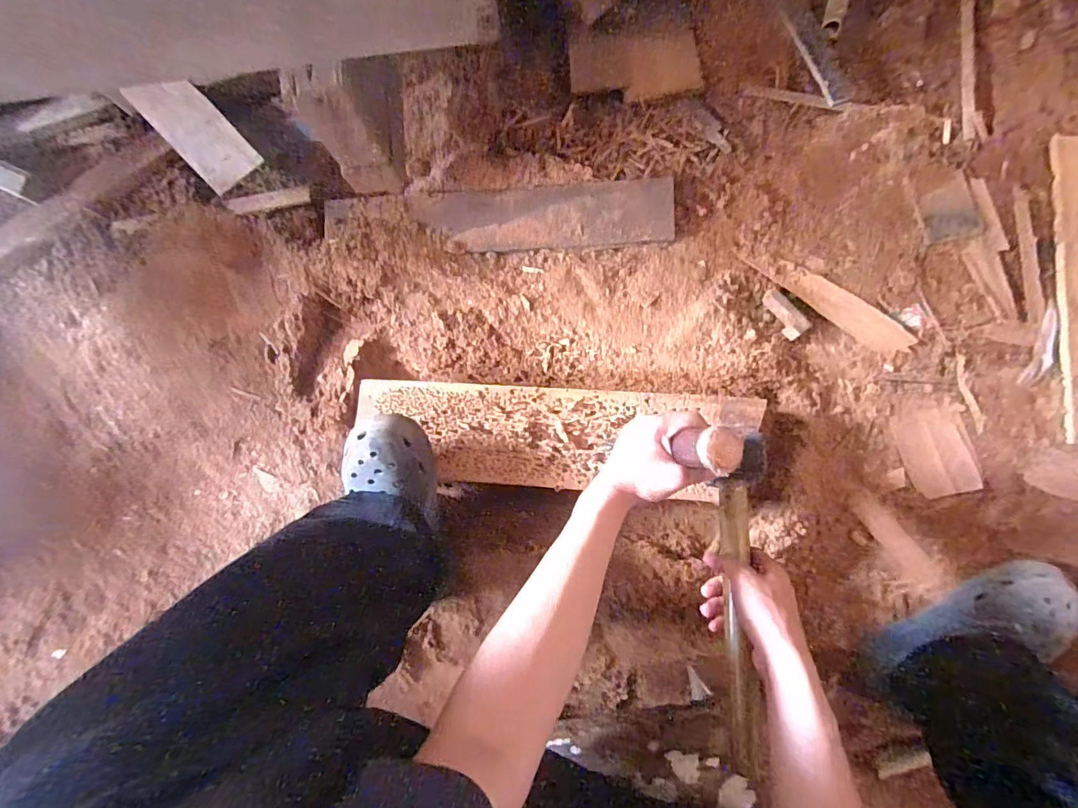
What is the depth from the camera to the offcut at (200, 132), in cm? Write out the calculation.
Edge pixels: (148, 84), (241, 181)
Actual size across the line of sight ~ 19.0 cm
Apparent size = sqrt((241 - 148)**2 + (181 - 84)**2) = 134 px
Focal length ~ 480 px
Depth = focal length * actual size / apparent size = 480 * 19.0 / 134 = 68.1 cm
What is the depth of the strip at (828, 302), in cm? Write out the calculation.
Edge pixels: (751, 253), (907, 352)
Actual size across the line of sight ~ 24.5 cm
Apparent size = sqrt((907 - 751)**2 + (352 - 253)**2) = 185 px
Depth = focal length * actual size / apparent size = 480 * 24.5 / 185 = 63.6 cm
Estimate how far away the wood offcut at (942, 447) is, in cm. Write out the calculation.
Edge pixels: (920, 408), (953, 495)
Actual size across the line of sight ~ 11.7 cm
Apparent size = sqrt((953 - 920)**2 + (495 - 408)**2) = 93 px
Depth = focal length * actual size / apparent size = 480 * 11.7 / 93 = 60.4 cm
